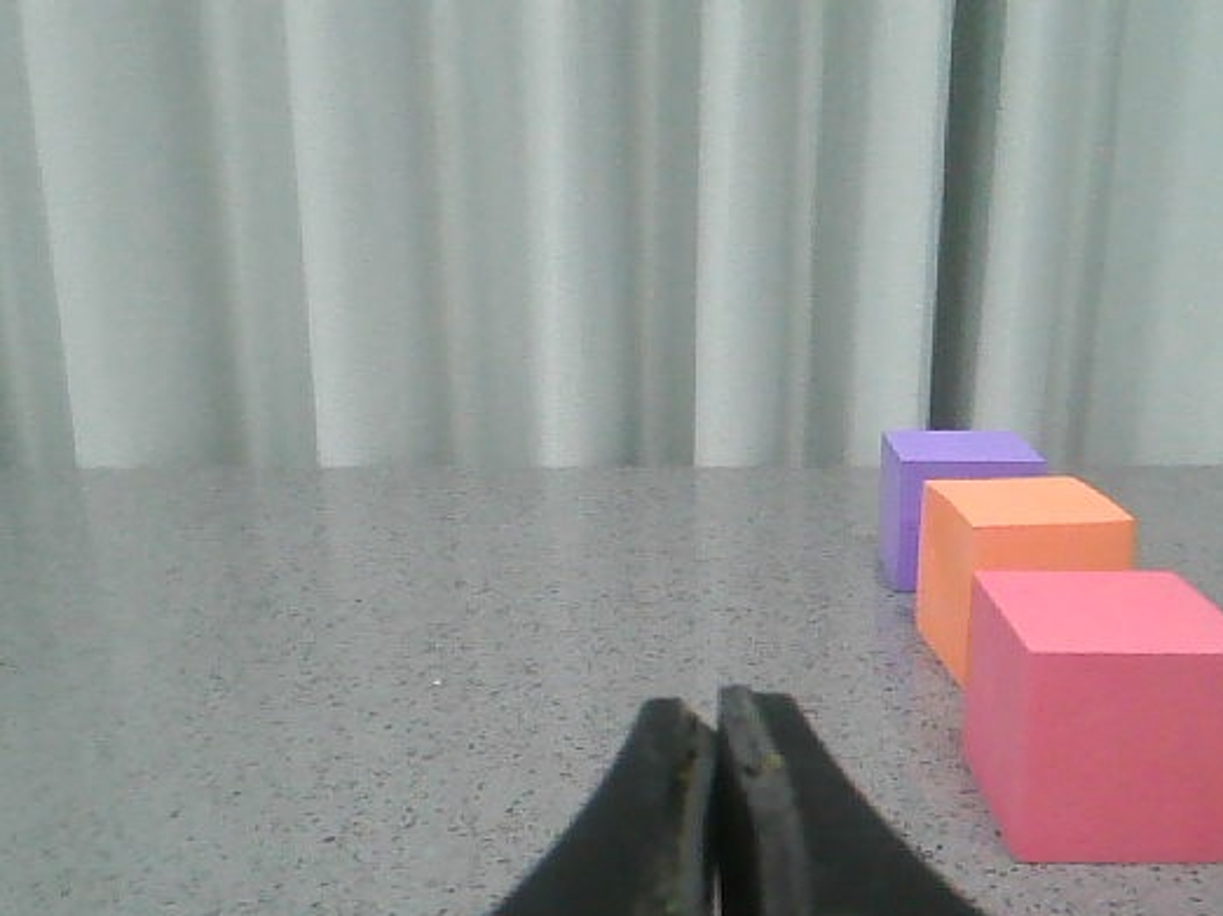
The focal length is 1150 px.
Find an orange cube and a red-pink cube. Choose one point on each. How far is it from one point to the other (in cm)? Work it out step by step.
Orange cube: pixel (1029, 521), depth: about 38.9 cm
Red-pink cube: pixel (1114, 692), depth: about 28.9 cm
Gap in the image plane: about 4.2 cm
Depth gap = 38.9 - 28.9 = 10.0 cm
Straight-line distance = sqrt(gap in the image plane^2 + depth gap^2) = sqrt(4.2^2 + 10.0^2) = 10.8 cm
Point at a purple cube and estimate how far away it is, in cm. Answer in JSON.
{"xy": [914, 455], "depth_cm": 48.8}
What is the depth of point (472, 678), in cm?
40.9
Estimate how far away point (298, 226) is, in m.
0.69
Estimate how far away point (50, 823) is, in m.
0.32
